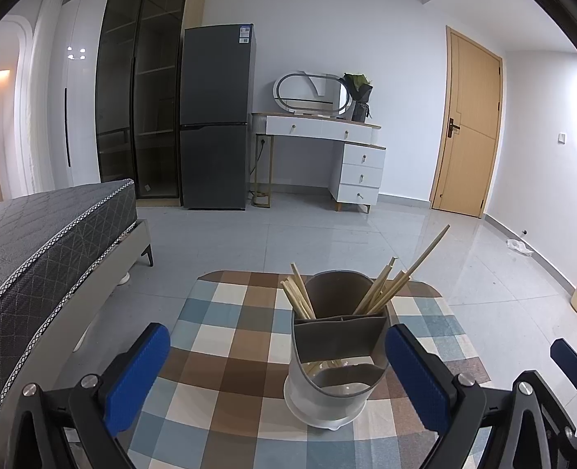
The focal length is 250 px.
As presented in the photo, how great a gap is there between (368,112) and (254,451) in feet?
7.431

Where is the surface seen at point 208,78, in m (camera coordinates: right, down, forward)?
(-0.513, -1.051, 1.391)

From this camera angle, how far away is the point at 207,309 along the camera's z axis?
0.440 m

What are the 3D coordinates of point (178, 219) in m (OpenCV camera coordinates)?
(-0.763, -0.116, 1.640)

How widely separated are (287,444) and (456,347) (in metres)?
0.365

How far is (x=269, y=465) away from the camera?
20.1 cm

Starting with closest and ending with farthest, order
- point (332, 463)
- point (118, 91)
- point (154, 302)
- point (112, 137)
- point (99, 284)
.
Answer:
point (332, 463) → point (99, 284) → point (154, 302) → point (118, 91) → point (112, 137)

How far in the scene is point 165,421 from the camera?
0.232 m

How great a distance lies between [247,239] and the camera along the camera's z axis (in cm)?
144.8

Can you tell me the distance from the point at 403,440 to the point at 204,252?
122.5cm

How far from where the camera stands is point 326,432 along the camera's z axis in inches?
9.70

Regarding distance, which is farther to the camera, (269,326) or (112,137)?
(112,137)

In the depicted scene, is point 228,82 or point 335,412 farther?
point 228,82

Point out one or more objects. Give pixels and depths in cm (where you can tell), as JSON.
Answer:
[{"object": "grey-and-white utensil holder", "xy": [334, 370], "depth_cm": 22.7}, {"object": "bed", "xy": [30, 239]}]

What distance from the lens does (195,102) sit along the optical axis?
4.780ft

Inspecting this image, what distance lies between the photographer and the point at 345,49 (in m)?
1.743

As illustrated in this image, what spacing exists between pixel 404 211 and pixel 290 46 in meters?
1.814

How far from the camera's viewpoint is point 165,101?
1504 millimetres
